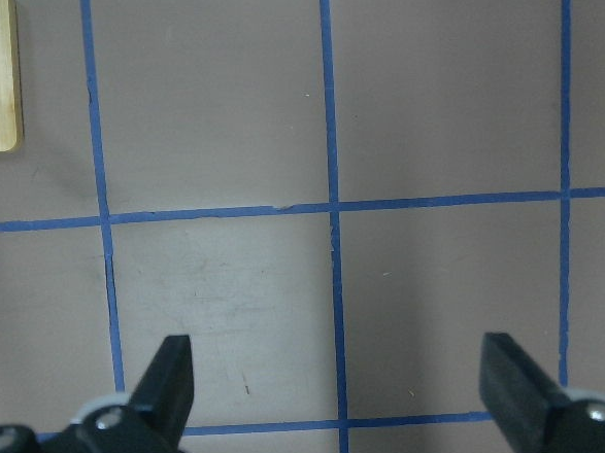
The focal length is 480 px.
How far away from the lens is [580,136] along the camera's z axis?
1.633 feet

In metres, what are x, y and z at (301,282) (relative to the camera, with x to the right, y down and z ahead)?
(-0.001, 0.060, 0.513)

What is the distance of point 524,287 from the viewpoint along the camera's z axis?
0.51 metres

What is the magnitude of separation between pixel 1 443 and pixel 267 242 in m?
0.42

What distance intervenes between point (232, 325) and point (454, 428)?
26.9cm

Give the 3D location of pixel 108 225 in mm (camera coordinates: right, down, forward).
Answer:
(-204, -1, 507)

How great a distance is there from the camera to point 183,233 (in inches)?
20.00

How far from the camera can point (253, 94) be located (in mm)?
494

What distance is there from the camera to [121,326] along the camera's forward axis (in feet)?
1.70

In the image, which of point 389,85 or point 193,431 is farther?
point 193,431

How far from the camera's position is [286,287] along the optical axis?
514 mm

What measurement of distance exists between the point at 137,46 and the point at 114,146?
0.341 ft

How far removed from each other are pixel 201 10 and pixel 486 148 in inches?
12.72

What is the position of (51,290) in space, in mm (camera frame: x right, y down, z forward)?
(-269, 69, 514)

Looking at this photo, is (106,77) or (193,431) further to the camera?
(193,431)

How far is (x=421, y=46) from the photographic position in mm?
489

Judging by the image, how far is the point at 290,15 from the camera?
0.49 meters

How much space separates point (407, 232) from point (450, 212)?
0.05 meters

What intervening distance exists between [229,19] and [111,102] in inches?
5.79

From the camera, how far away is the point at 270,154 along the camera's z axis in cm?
50.0
